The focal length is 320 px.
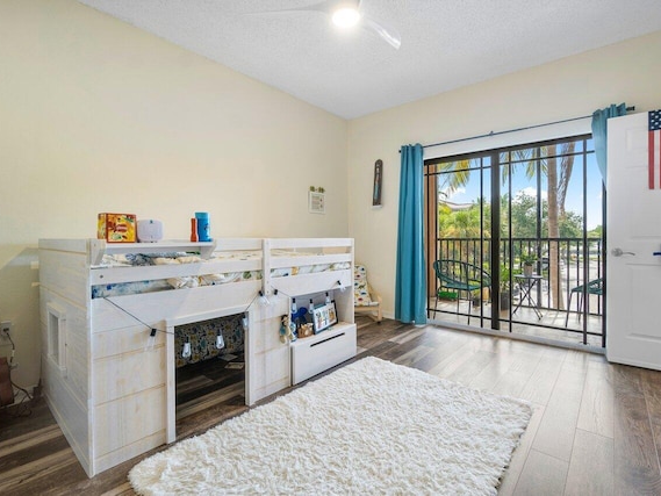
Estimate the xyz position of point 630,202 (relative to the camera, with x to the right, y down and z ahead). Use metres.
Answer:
(2.29, -0.35, 2.51)

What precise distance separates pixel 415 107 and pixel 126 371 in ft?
12.2

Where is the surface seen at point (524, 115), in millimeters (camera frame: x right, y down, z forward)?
(1833, -1252, 3094)

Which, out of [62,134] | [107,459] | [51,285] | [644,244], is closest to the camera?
[107,459]

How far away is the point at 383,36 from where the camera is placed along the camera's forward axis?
6.86 feet

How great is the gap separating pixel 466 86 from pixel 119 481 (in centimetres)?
408

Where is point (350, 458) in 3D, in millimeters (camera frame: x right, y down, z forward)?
(87, 927, 1434)

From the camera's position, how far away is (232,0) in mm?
2119

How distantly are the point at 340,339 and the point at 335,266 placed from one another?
574 mm

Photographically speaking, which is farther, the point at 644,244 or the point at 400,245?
the point at 400,245

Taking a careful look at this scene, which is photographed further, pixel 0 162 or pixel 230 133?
pixel 230 133

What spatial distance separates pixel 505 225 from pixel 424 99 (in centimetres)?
167

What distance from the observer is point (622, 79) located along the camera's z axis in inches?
104

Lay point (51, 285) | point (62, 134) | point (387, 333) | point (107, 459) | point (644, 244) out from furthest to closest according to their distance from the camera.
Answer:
point (387, 333), point (644, 244), point (62, 134), point (51, 285), point (107, 459)

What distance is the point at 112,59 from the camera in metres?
2.28

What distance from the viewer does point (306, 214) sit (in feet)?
12.5

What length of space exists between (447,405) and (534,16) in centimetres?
271

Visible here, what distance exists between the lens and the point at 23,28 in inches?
76.3

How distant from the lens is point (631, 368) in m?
2.45

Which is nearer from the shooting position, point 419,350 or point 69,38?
point 69,38

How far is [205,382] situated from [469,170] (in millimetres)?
3267

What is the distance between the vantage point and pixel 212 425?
5.63 feet

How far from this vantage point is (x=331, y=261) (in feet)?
8.26
